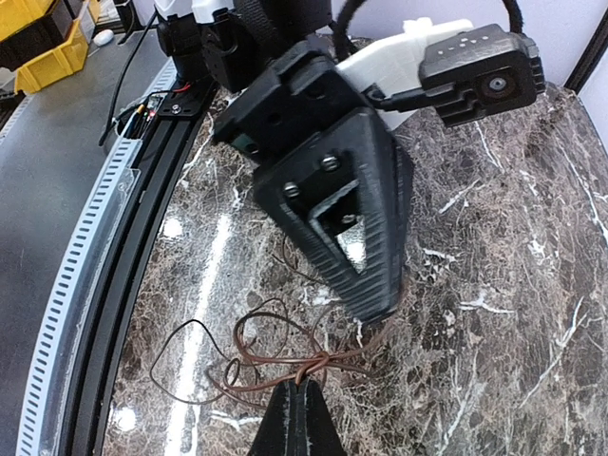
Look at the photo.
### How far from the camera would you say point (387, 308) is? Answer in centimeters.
10.5 centimeters

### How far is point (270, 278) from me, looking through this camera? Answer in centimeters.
32.6 centimeters

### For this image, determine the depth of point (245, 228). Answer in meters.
0.353 meters

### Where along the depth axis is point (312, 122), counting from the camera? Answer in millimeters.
131 millimeters

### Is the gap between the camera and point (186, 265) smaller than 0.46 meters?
Yes

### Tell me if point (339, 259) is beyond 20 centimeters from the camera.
No

